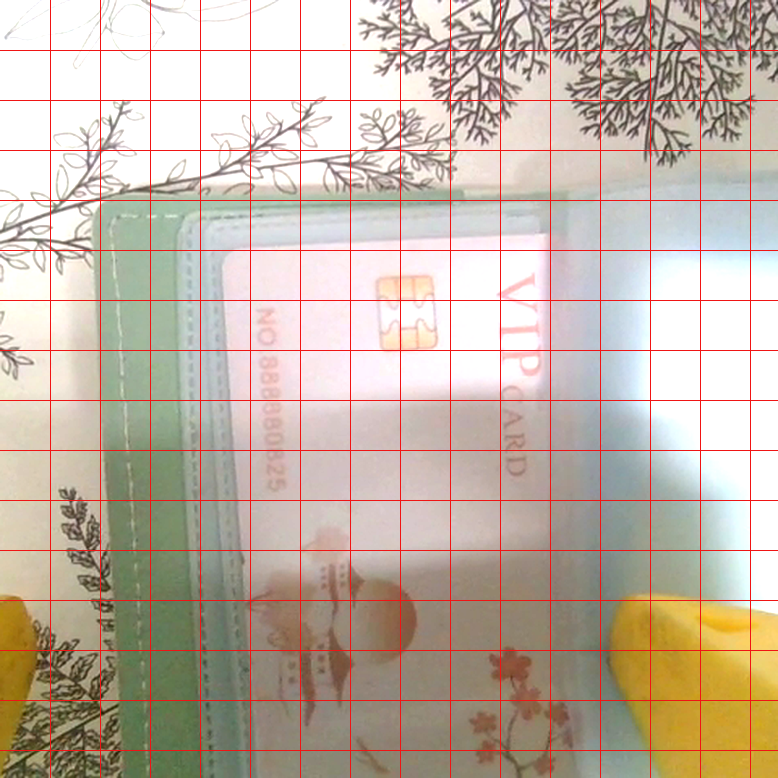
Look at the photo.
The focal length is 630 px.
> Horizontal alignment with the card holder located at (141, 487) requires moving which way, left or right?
left
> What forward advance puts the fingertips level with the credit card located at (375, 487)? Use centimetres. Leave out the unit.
1.0
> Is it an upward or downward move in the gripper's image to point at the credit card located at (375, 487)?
up
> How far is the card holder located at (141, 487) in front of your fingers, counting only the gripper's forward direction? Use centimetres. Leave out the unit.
0.9
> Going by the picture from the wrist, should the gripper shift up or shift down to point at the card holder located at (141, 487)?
up
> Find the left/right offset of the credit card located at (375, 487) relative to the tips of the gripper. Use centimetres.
right by 0.4
